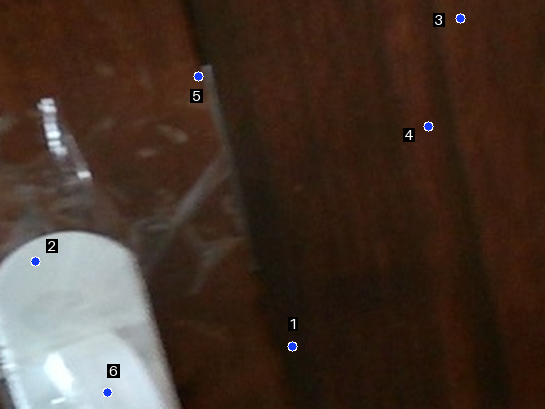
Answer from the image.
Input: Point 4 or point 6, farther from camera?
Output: point 4
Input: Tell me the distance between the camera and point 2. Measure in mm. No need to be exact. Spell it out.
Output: one hundred thirty-eight millimetres
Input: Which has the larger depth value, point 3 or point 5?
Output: point 3
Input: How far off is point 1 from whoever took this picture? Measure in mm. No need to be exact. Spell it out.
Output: one hundred eighty millimetres
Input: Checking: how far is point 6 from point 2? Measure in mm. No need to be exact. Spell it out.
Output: twenty-eight millimetres
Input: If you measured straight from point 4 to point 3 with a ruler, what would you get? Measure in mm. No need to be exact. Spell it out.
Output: twenty-nine millimetres
